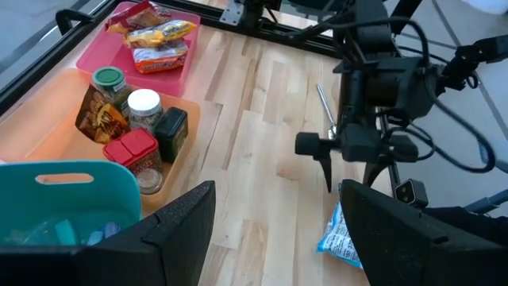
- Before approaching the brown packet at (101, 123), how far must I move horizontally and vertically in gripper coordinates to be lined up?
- left: 24.0 cm / down: 4.3 cm
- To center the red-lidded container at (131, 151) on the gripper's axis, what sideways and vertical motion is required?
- left: 18.5 cm / down: 7.4 cm
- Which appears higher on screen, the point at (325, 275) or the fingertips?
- the fingertips
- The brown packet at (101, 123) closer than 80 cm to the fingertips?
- yes
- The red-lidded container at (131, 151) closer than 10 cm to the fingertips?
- no
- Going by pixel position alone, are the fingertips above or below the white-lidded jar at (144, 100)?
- below
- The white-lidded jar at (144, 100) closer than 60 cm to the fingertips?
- yes
